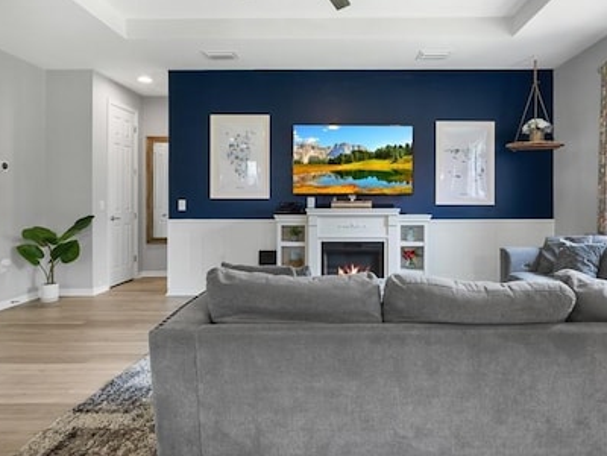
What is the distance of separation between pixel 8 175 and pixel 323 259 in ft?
11.8

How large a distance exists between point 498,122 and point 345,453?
15.1ft

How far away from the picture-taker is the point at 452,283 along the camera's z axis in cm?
177

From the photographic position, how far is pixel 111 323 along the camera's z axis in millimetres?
4490

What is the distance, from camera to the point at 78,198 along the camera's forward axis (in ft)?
18.5

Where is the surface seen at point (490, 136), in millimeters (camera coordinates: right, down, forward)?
(2286, -1119, 5189)

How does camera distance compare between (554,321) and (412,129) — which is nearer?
(554,321)

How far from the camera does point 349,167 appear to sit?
533cm

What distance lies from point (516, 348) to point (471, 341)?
170 millimetres

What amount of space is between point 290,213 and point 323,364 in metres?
3.58

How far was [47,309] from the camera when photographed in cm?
509

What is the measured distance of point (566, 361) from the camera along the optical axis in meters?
1.61

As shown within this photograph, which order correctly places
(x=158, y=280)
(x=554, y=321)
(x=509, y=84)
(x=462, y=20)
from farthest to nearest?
(x=158, y=280) > (x=509, y=84) > (x=462, y=20) > (x=554, y=321)

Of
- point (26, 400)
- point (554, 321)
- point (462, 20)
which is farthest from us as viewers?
point (462, 20)

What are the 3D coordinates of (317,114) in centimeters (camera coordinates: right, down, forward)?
(19, -138, 534)

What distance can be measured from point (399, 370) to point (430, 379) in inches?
4.7

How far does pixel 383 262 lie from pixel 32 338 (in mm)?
3371

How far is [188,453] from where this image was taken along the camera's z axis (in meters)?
1.81

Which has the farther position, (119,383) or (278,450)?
(119,383)

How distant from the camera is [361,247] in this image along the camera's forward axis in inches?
199

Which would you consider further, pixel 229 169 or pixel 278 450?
pixel 229 169

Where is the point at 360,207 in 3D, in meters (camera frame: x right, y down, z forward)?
(0.67, -0.24, 5.07)

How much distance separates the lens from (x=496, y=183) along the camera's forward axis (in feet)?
17.2
